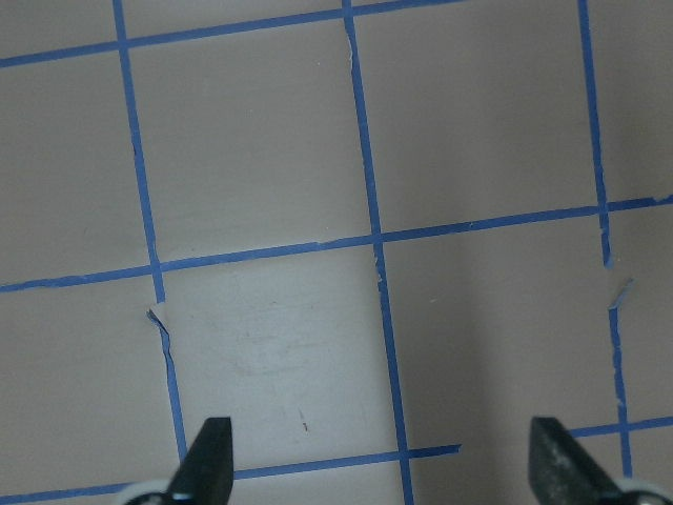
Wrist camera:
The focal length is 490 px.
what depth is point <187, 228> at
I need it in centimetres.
About 52.2 cm
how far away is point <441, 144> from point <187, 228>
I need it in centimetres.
About 28.4 cm
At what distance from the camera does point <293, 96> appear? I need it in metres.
About 0.512 m
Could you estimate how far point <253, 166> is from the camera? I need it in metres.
About 0.517 m
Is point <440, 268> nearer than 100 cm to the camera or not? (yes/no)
Yes
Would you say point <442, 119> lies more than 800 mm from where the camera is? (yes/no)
No
